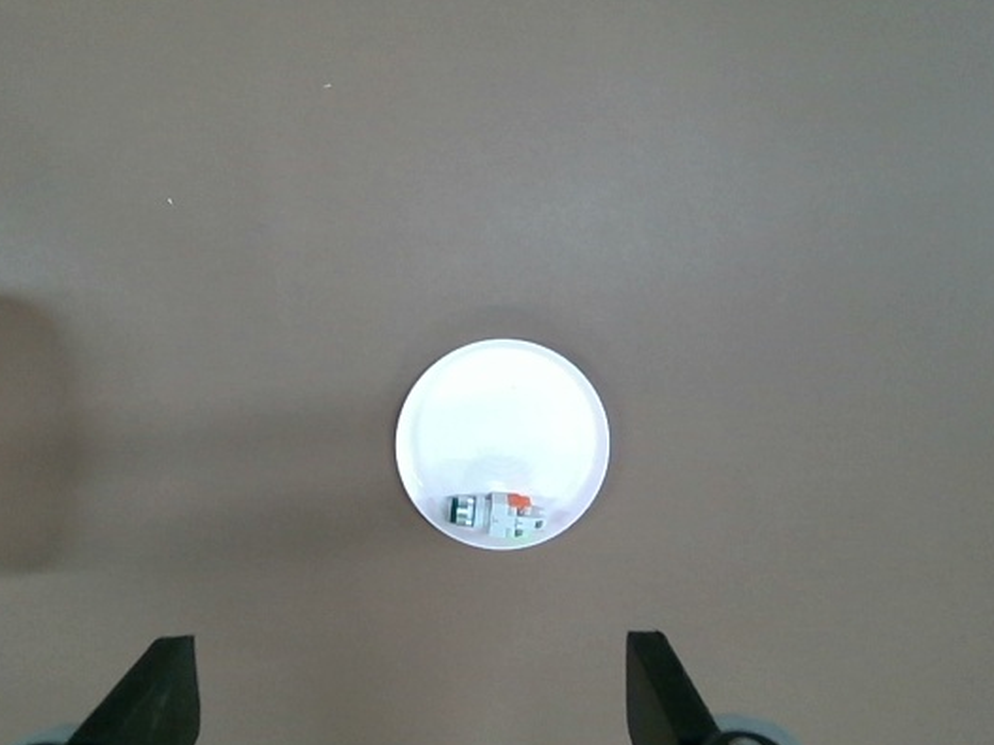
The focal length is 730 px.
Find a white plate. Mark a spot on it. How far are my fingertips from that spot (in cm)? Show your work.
Where the fingertips would meet: at (412, 647), depth ≈ 16.4 cm
White plate: at (504, 417), depth ≈ 64.3 cm
Forward = object depth - fingertip depth = 64.3 - 16.4 = 47.9 cm
Right of the fingertips ≈ 4.9 cm
Down from the fingertips ≈ -2.8 cm
Total distance = sqrt(forward^2 + right^2 + down^2) = sqrt(47.9^2 + 4.9^2 + (-2.8)^2) = 48.2 cm
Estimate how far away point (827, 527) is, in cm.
65.4
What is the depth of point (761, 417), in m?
0.644
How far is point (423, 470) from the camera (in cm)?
64.6
